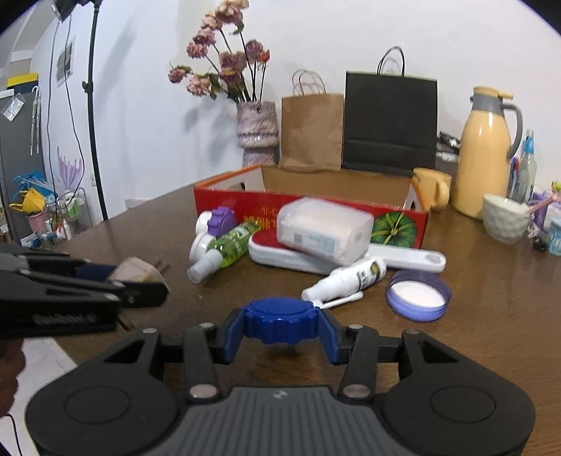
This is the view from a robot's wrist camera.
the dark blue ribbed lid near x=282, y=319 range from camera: 12.9 cm
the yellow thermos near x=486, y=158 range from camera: 40.6 cm
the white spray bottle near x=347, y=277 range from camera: 23.6 cm
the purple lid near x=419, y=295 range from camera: 23.5 cm
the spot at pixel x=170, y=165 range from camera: 105.9 cm
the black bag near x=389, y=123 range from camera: 57.7 cm
